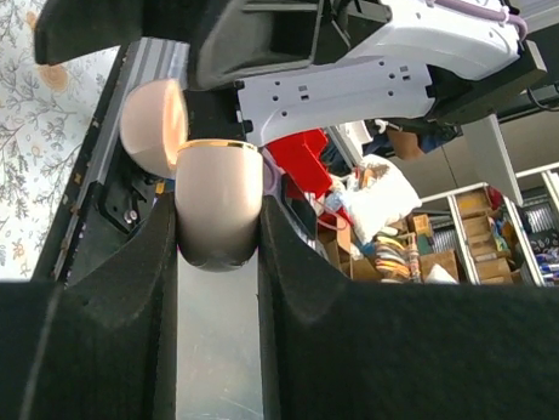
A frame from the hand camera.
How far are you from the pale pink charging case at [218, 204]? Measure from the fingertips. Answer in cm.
2.7
